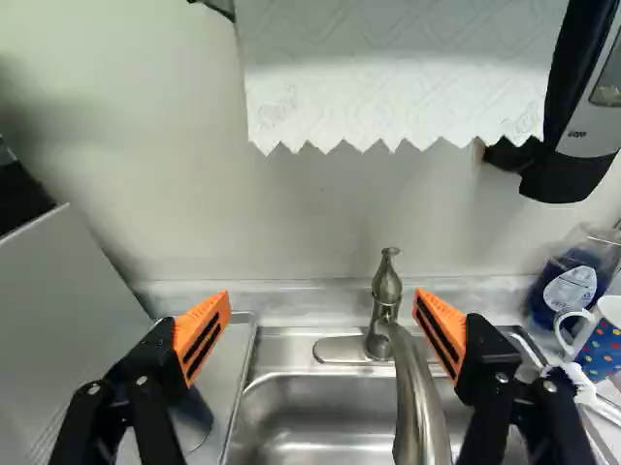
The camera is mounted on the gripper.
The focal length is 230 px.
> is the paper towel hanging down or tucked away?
Hanging down
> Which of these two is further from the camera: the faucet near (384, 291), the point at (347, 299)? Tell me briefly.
The point at (347, 299) is farther.
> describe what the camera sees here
A gripper with orange fingertips is in front of a metal sink and faucet, with a white paper towel hanging above and a polka-dot mug and a bottle of blue liquid on the right.
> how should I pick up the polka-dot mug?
Grip it by the handle or around the body, and keep it upright in case there's something in it.
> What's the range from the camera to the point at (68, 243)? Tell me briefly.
I'd say 13.2 in.
